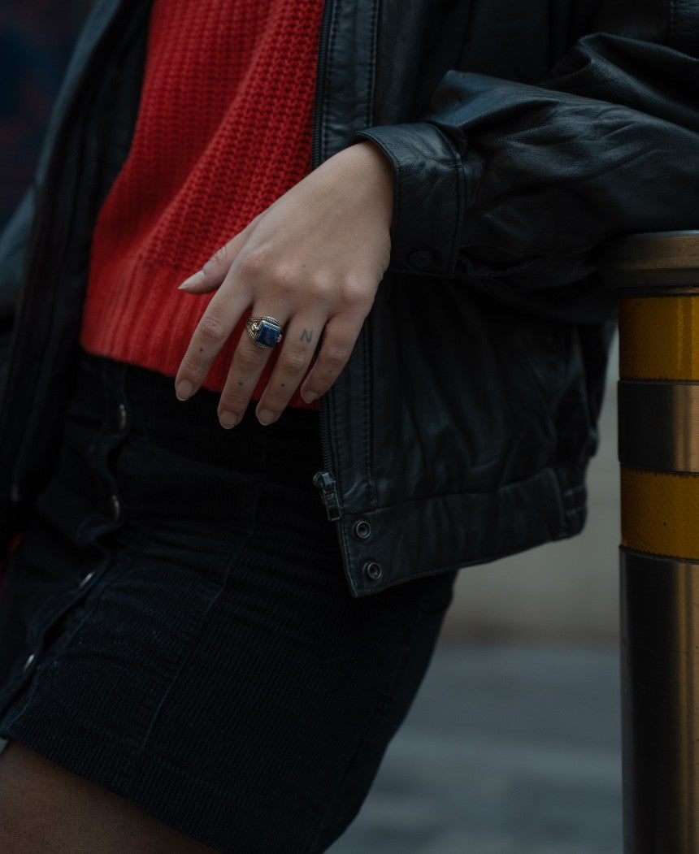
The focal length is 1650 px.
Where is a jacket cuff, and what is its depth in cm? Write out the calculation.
Pixel: (422, 197)
Edges: (412, 123), (434, 274)
Size in pixels = √((434 - 412)² + (274 - 123)²) = 153 px
Actual size ≈ 8.8 cm
Depth = focal length × actual size / size in pixels = 1650 × 8.8 / 153 = 94.9 cm
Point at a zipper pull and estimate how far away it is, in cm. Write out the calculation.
Pixel: (328, 495)
Edges: (320, 471), (336, 520)
Size in pixels = √((336 - 320)² + (520 - 471)²) = 52 px
Actual size ≈ 3.1 cm
Depth = focal length × actual size / size in pixels = 1650 × 3.1 / 52 = 98.4 cm
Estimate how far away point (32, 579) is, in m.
1.189
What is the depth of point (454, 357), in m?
1.067
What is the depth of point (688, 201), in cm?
101.3
